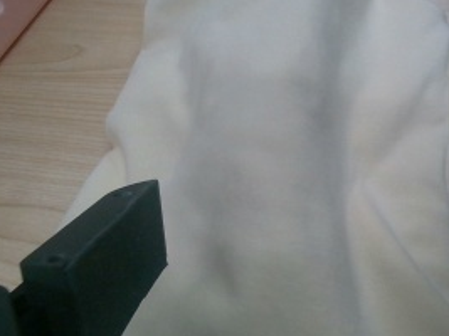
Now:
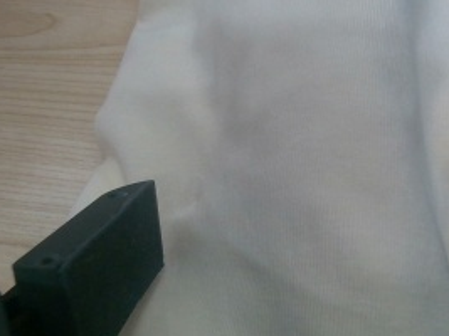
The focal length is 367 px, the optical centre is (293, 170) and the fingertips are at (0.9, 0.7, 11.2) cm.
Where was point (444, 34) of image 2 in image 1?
[368, 55]
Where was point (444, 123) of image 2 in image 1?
[359, 119]
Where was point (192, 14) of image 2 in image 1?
[180, 43]
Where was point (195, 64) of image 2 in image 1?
[179, 79]
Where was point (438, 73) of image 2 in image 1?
[358, 84]
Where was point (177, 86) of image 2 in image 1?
[165, 95]
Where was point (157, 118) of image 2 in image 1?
[151, 118]
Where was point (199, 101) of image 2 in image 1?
[179, 105]
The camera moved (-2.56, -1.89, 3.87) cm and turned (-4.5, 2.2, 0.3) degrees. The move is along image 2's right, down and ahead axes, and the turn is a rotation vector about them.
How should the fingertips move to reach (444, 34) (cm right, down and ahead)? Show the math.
Same point in image 1: (368, 55)
Lens distortion: small
With the camera's turn undone = (368, 55) rotated by (4.5, -2.2, -0.3) degrees = (355, 23)
Disparity in x = 355 - 444 = -89 px
Pixels from centre = 355 - 293 = 62 px
Depth = (focal length * move right - pixels from centre * move ahead) / disparity = (367 * (-2.56) - 62 * 3.87) / (-89) = (-939.52 - 239.94) / (-89) = -1179.46 / (-89) = 13.3 cm
Right of the camera = (x - centre x) * depth / focal length = (444 - 293) * 13.3 / 367 = 5.5 cm
Down from the camera = (y - centre y) * depth / focal length = (34 - 170) * 13.3 / 367 = -4.9 cm
Offset = (right, down, depth) - fingertips = (5.5, -4.9, 13.3) - (0.9, 0.7, 11.2) = (4.6, -5.6, 2.1) cm
Would the fingertips close on that exact spot? no
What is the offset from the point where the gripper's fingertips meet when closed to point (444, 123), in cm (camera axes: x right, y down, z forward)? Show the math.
Same point in image 1: (359, 119)
Lens distortion: small
With the camera's turn undone = (359, 119) rotated by (4.5, -2.2, -0.3) degrees = (345, 89)
Disparity in x = 345 - 444 = -99 px
Pixels from centre = 345 - 293 = 52 px
Depth = (focal length * move right - pixels from centre * move ahead) / disparity = (367 * (-2.56) - 52 * 3.87) / (-99) = (-939.52 - 201.24) / (-99) = -1140.76 / (-99) = 11.5 cm
Right of the camera = (x - centre x) * depth / focal length = (444 - 293) * 11.5 / 367 = 4.7 cm
Down from the camera = (y - centre y) * depth / focal length = (123 - 170) * 11.5 / 367 = -1.5 cm
Offset = (right, down, depth) - fingertips = (4.7, -1.5, 11.5) - (0.9, 0.7, 11.2) = (3.8, -2.2, 0.3) cm
Would the fingertips close on that exact spot? no
